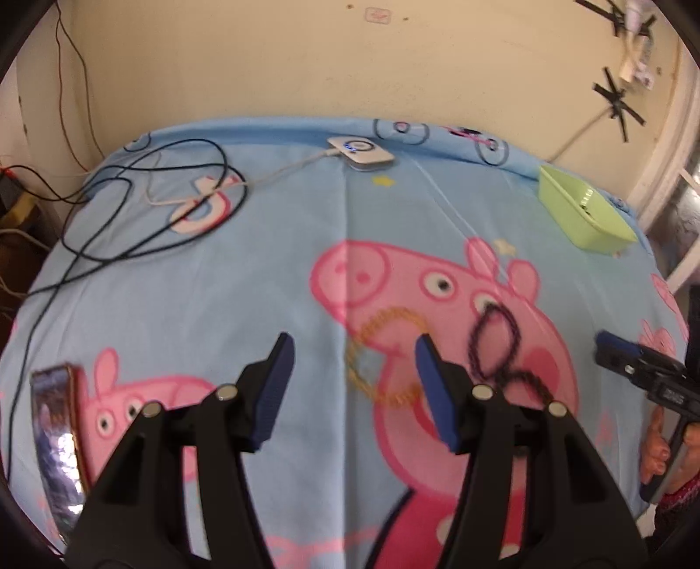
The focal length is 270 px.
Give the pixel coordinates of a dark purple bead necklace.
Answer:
(503,350)

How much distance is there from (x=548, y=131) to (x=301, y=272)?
1.647 feet

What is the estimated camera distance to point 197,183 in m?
0.28

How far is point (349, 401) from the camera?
0.15 metres

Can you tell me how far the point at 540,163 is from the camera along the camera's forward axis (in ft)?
1.21

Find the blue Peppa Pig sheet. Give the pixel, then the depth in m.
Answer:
[263,272], 0.202 m

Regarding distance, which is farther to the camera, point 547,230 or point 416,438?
point 547,230

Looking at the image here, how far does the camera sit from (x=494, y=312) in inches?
7.83

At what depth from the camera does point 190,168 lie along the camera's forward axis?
294 mm

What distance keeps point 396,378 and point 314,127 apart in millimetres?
341

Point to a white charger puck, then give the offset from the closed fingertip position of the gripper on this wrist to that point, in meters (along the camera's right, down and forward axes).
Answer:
(361, 153), offset (0.011, -0.196, 0.194)

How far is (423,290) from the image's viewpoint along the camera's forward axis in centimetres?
20.7

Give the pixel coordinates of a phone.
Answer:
(57, 442)

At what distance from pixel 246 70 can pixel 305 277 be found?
0.33 meters

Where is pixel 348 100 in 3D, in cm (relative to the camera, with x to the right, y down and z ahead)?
(-0.6, -26.3, 33.6)

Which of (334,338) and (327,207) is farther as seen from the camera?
(327,207)

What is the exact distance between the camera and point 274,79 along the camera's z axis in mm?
299

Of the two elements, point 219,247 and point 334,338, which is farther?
point 219,247

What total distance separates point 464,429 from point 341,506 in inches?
3.82

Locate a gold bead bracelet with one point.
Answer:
[383,355]

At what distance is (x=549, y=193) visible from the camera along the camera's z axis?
31.7 cm

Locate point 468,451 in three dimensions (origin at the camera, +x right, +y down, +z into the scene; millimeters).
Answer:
(34, 51, 63)
